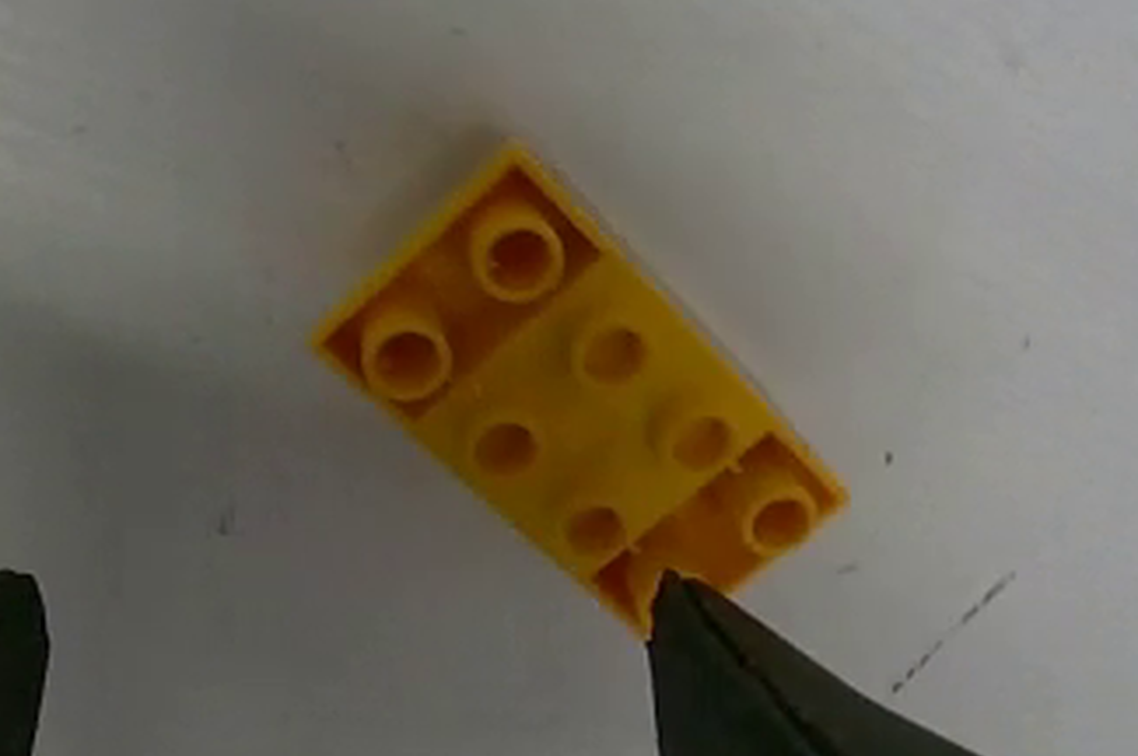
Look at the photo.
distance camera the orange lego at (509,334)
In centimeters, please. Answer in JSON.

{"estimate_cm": 15.1}

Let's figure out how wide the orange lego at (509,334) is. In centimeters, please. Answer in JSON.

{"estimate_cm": 3.0}

